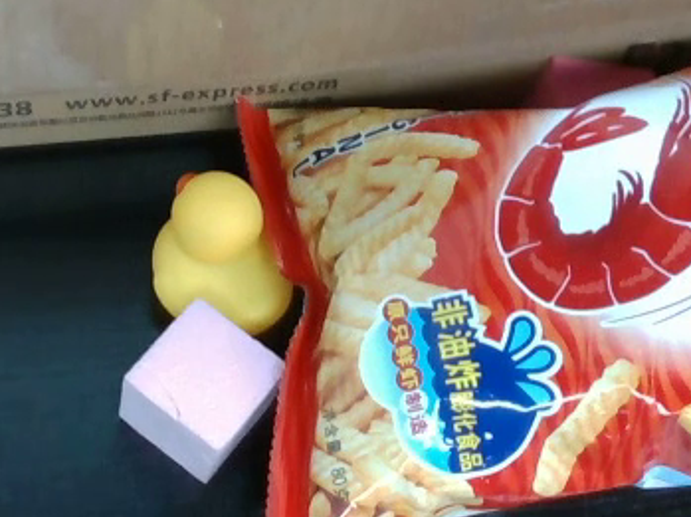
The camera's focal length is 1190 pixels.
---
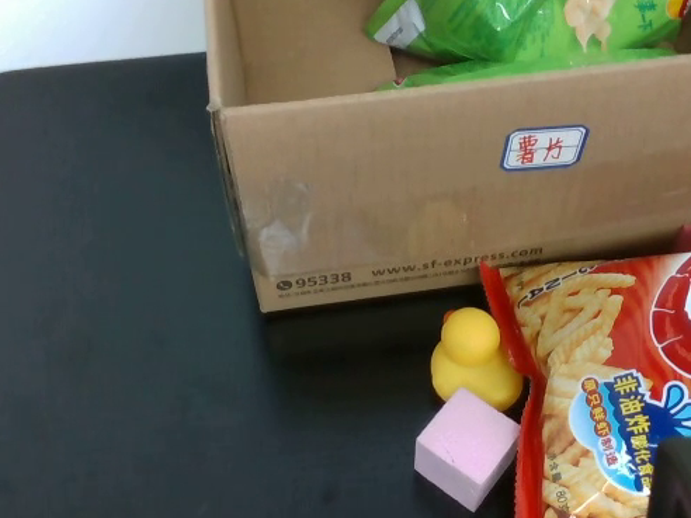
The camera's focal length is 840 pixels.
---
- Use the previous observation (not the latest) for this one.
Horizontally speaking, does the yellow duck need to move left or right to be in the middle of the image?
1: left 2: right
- 2
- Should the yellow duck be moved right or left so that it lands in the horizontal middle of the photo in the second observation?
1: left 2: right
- 1
